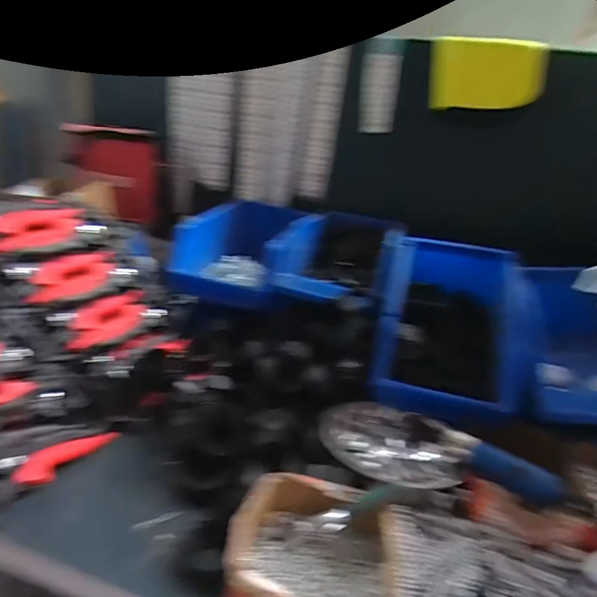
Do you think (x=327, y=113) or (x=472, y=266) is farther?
(x=327, y=113)

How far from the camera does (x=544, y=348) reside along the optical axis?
2.164 feet

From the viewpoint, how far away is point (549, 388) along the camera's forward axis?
25.11 inches

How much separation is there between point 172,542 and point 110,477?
0.484 feet

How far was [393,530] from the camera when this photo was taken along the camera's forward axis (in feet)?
1.559

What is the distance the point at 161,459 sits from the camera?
2.027 ft

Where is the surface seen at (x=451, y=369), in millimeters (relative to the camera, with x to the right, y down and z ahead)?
(286, 133, 848)

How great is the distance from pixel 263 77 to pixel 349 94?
0.704ft

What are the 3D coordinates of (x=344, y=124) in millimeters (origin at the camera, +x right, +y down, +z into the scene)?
(108, -410, 1066)

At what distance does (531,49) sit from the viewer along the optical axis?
864 millimetres

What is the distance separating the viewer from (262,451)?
591mm

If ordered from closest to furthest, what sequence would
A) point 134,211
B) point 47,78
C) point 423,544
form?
point 423,544
point 134,211
point 47,78

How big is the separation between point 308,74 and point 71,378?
0.826 meters

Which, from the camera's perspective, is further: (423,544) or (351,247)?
(351,247)

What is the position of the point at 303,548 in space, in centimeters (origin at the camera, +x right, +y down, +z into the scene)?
(0.6, 26.9, 48.5)

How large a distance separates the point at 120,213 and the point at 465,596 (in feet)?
3.435

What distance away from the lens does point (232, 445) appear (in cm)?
60.0

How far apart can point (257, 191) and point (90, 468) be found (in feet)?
2.531

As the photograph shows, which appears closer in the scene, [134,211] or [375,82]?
[375,82]

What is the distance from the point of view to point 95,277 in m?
0.742

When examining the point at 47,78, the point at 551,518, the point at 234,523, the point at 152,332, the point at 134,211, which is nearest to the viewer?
the point at 234,523

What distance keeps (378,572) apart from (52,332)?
56.0 centimetres

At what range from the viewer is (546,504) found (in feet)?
1.758
